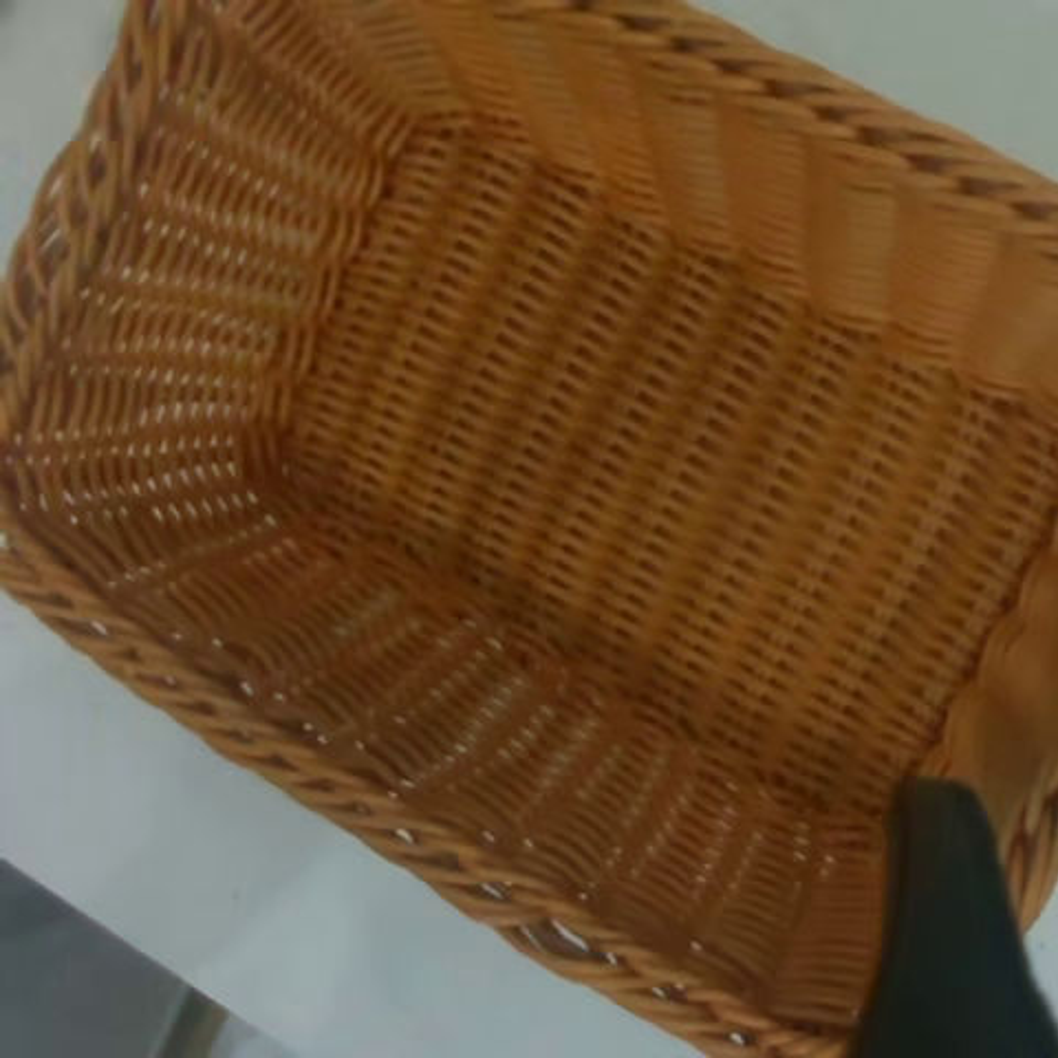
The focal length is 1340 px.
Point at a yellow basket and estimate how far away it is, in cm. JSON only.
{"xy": [662, 488], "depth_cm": 38.1}
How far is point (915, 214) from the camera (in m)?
0.301
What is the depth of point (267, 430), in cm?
40.6
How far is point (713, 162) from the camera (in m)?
0.335
